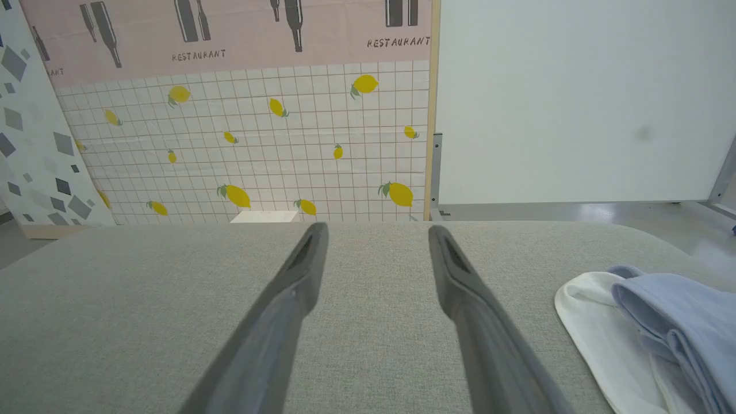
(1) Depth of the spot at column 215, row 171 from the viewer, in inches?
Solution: Approximately 39.6 in.
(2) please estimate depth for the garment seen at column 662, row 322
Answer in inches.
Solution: Approximately 8.4 in.
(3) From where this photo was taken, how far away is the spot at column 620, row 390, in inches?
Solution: Approximately 8.2 in.
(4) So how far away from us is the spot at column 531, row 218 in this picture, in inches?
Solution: Approximately 45.9 in.
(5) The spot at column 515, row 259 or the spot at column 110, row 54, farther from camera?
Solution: The spot at column 110, row 54.
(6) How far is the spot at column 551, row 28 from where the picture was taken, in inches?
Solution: Approximately 34.3 in.
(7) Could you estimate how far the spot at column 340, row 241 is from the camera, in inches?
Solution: Approximately 16.6 in.
